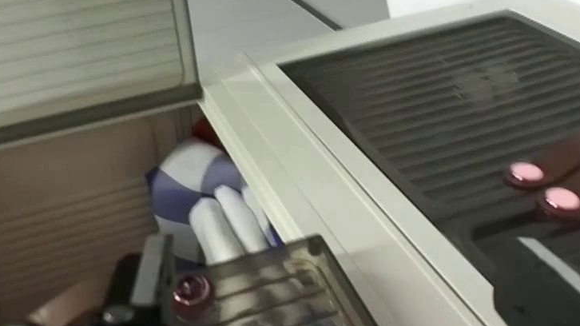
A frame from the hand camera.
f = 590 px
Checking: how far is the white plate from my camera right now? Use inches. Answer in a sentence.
I can't answer that: there isn't a white plate in the photo.
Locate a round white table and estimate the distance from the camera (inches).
I can't see the round white table here.
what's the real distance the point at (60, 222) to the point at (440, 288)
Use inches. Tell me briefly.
Roughly 13.9 inches.
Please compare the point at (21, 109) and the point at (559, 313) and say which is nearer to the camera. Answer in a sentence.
The closer one is the point at (559, 313).
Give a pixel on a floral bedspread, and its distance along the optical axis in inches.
I can't tell, because I don't see any floral bedspread.
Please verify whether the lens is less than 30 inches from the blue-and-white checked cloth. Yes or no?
yes
